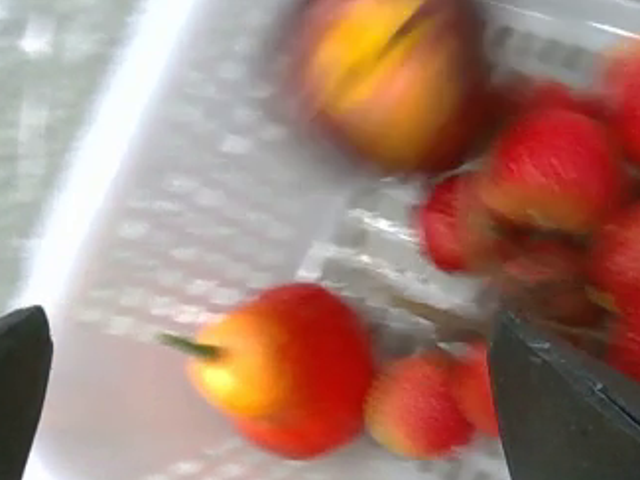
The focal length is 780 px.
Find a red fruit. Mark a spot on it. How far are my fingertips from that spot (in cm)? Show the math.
Where the fingertips would meet: pixel (264, 332), depth ≈ 14.9 cm
Red fruit: pixel (550, 176), depth ≈ 22.1 cm
Ahead = object depth − fingertip depth = 22.1 − 14.9 = 7.2 cm
Right of the fingertips ≈ 7.9 cm
Down from the fingertips ≈ -3.6 cm
Straight-line distance = √(ahead² + right² + down²) = √(7.2² + 7.9² + (-3.6)²) = 11.3 cm
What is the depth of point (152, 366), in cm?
26.1
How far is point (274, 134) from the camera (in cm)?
27.8
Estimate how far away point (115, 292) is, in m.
0.25
